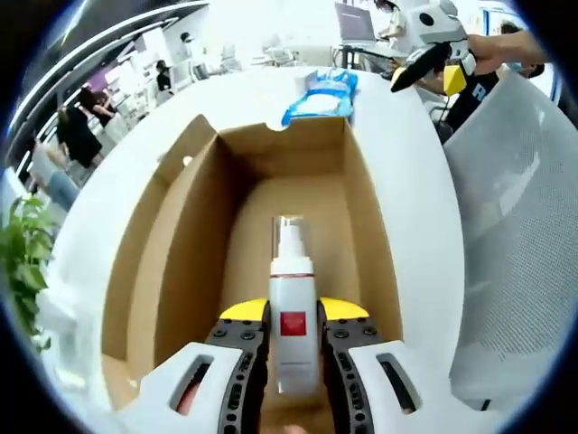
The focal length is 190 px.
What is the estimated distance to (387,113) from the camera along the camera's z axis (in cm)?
36.3

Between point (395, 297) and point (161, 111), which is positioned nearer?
point (395, 297)

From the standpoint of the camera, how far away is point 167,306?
106mm

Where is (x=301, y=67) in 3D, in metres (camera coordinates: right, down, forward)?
(0.024, -0.649, 0.655)

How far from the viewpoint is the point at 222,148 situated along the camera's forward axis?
210 mm

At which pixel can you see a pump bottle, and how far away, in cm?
(292,312), 9.8 cm

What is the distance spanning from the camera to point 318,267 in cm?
19.1

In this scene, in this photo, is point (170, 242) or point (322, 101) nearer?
point (170, 242)

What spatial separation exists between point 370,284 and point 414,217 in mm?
131

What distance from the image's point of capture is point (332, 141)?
21.1 centimetres

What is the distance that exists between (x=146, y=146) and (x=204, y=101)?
0.854 feet

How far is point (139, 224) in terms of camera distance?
0.694ft

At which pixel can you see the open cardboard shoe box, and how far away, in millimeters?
(181, 262), 133 millimeters

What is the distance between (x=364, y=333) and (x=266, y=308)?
0.053 metres

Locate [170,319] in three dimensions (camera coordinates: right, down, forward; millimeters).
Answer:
(-94, 78, 105)

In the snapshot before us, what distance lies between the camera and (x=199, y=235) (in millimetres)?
164

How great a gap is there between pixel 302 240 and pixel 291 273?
22 millimetres

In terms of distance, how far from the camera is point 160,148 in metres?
0.395

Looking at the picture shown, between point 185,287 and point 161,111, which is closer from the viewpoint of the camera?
point 185,287
